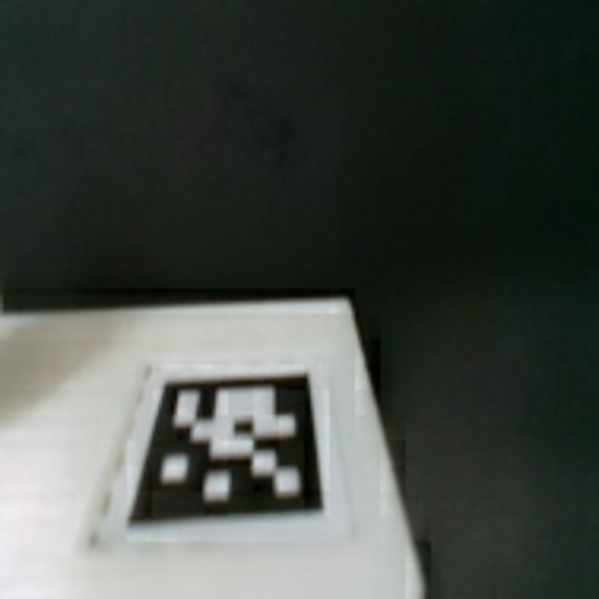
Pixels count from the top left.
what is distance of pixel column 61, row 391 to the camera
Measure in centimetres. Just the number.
6.7
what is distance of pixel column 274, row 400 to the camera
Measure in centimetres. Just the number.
6.7
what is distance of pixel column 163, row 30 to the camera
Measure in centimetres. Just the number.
8.3
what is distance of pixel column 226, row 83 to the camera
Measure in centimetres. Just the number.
8.5
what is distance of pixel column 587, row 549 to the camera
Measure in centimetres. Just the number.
10.3
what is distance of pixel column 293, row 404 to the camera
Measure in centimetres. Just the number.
6.6
